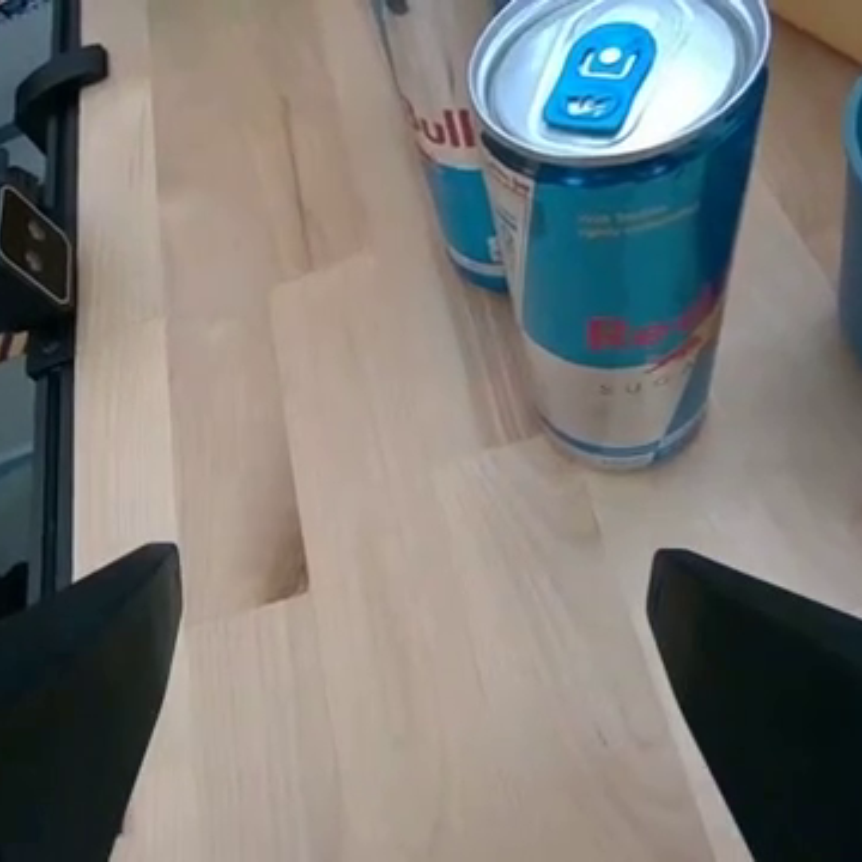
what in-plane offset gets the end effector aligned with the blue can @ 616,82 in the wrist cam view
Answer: 1.5 inches right, 2.6 inches up
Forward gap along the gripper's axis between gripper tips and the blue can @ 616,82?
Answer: 2.2 inches
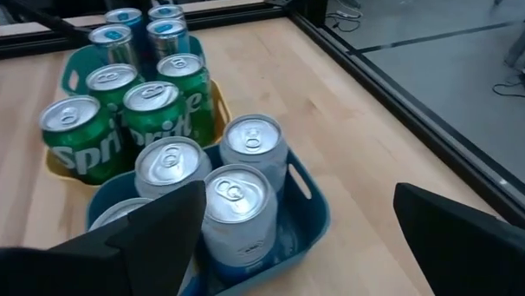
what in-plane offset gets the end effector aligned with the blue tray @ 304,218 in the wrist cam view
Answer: 0.9 inches right, 5.1 inches down
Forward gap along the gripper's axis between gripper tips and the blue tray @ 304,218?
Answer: 6.3 inches
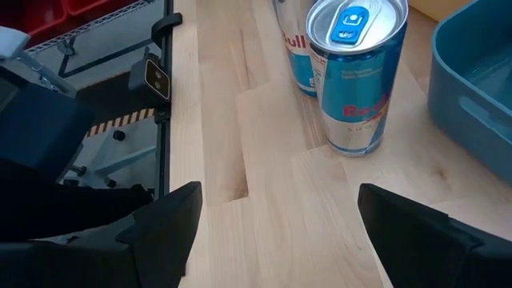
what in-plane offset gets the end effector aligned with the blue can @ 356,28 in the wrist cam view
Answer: 1.7 inches right, 2.6 inches up
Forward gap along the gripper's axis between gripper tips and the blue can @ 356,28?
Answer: 2.1 inches
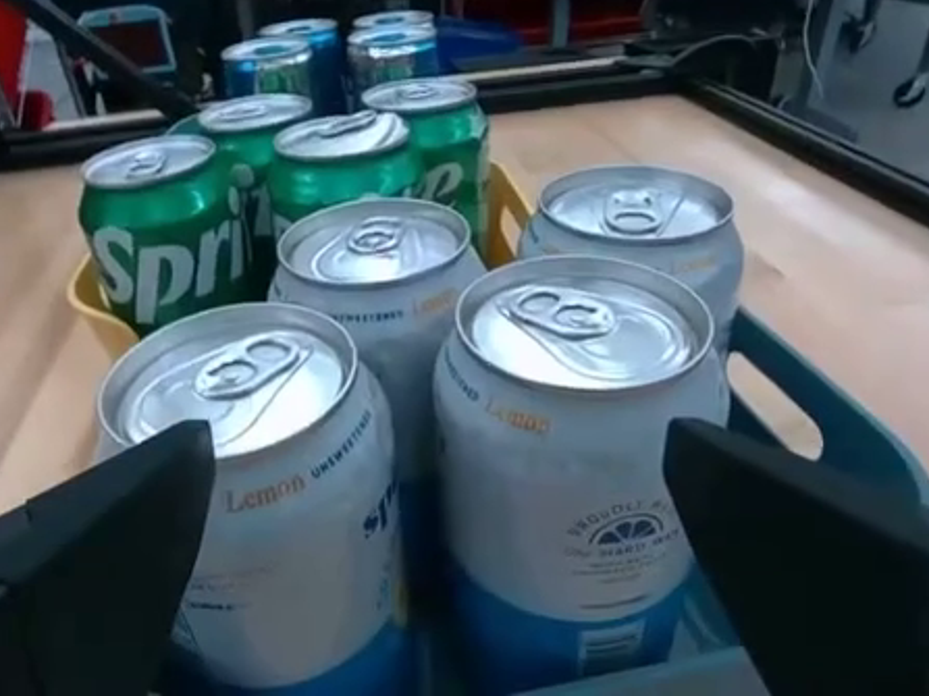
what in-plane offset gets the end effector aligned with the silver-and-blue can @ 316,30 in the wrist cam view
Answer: 1.8 inches left, 3.2 inches up
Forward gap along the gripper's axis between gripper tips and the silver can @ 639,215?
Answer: 3.7 inches
